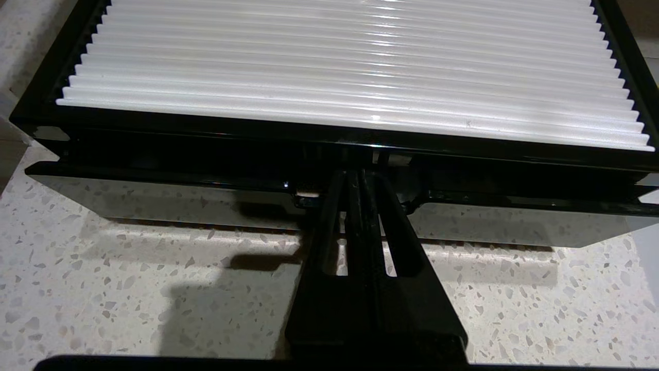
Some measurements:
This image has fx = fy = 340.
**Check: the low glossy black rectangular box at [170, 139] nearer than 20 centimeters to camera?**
yes

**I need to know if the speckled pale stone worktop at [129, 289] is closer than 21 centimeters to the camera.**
yes

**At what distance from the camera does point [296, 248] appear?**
about 15.9 centimeters

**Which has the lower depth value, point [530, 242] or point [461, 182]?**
point [461, 182]

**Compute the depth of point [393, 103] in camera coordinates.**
about 11.4 centimeters

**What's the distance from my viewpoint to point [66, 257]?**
about 15.0 centimeters

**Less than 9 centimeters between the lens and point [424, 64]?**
no

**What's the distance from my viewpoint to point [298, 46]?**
about 12.3 centimeters

